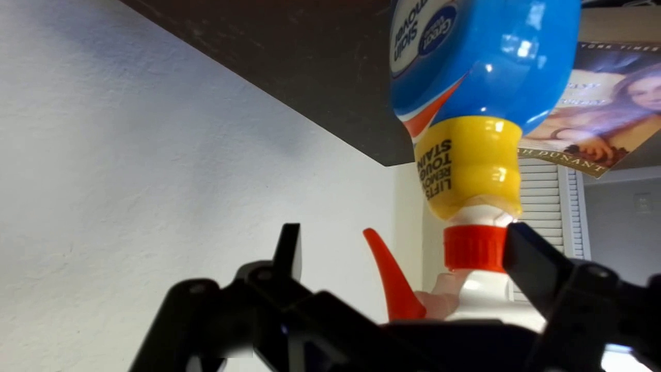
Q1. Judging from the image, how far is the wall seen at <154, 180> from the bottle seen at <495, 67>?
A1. around 21.7 inches

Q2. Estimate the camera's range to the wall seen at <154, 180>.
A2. around 23.7 inches

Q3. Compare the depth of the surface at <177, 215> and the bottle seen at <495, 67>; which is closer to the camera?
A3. the bottle seen at <495, 67>

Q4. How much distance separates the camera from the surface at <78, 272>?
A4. around 19.9 inches

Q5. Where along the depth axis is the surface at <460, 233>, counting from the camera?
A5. around 8.0 inches

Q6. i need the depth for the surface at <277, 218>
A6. around 31.9 inches

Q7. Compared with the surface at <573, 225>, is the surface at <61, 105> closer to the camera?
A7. yes

